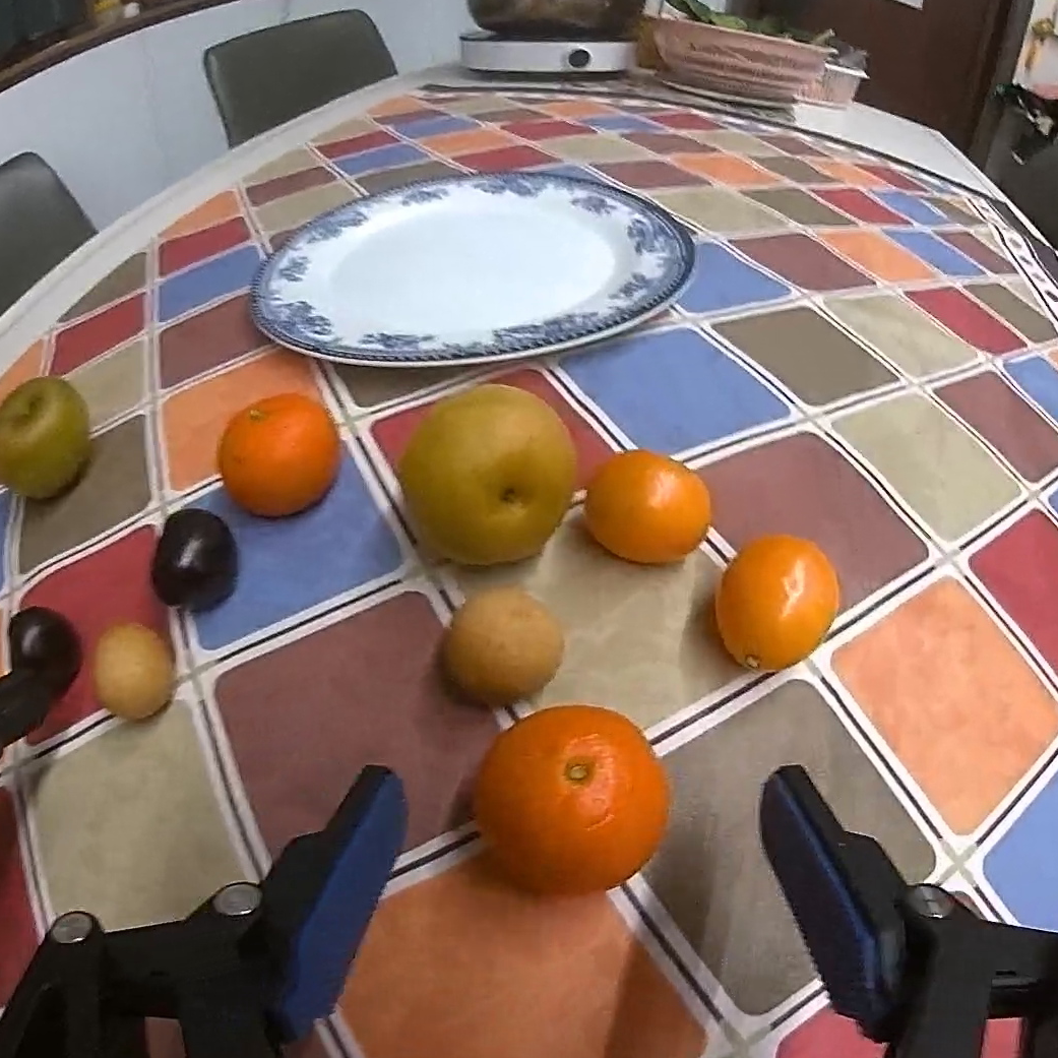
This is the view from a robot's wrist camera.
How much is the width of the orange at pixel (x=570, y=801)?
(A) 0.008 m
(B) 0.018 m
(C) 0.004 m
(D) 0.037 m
D
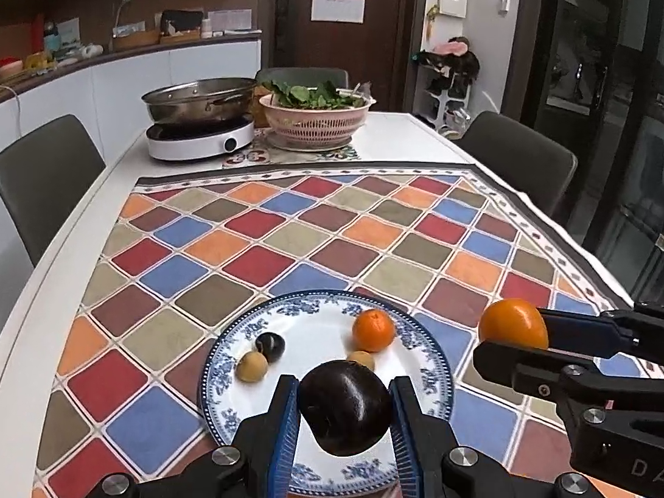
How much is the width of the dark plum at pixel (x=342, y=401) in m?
0.025 m
